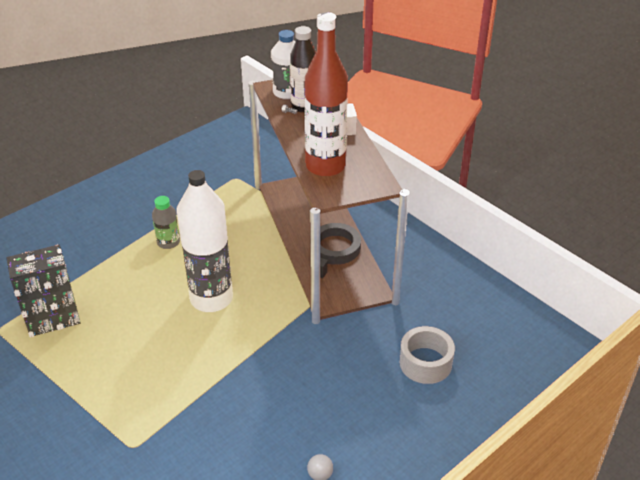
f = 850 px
In the real world, how wide is the bottle located at (326, 104) (cm)?
7 centimeters
What's the z-distance of the bottle located at (326, 104) from the camera (cm)?
147 centimeters
